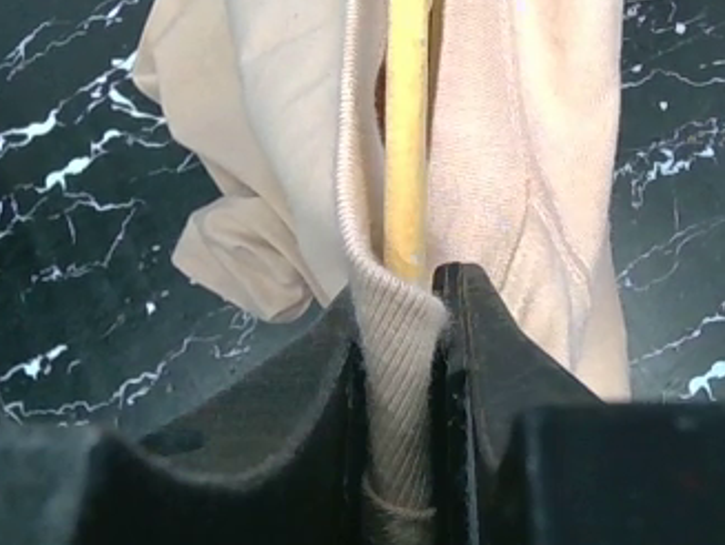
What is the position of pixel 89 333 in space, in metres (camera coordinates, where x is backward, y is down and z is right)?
(-0.522, 0.033, -0.153)

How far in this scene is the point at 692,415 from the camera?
3.3cm

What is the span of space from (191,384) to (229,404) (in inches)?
16.92

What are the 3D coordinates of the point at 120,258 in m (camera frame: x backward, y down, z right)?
(-0.524, -0.010, -0.138)

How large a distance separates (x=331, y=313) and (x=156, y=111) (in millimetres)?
435

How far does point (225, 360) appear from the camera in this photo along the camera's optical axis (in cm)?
50.9

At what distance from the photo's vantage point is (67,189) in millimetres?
533

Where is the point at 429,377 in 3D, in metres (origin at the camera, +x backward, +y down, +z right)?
(-0.111, 0.013, 0.009)

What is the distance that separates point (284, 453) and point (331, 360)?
3.1 centimetres

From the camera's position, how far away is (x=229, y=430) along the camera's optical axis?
0.08 meters

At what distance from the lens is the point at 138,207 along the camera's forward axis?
0.53 m

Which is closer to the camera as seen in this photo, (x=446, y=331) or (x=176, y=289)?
(x=446, y=331)

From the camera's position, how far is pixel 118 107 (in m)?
0.53

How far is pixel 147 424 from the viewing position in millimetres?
512

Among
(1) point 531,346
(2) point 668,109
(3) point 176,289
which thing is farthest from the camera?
(3) point 176,289

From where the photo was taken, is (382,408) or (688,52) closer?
(382,408)

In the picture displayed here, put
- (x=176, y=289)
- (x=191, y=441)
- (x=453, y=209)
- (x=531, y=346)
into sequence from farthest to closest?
1. (x=176, y=289)
2. (x=453, y=209)
3. (x=531, y=346)
4. (x=191, y=441)

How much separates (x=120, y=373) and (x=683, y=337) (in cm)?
31.6

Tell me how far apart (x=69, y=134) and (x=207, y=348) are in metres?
0.15

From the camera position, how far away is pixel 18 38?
547mm

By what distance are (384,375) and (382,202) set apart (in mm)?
23

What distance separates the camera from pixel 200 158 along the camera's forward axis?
1.701 feet

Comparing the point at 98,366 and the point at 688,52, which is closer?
the point at 688,52
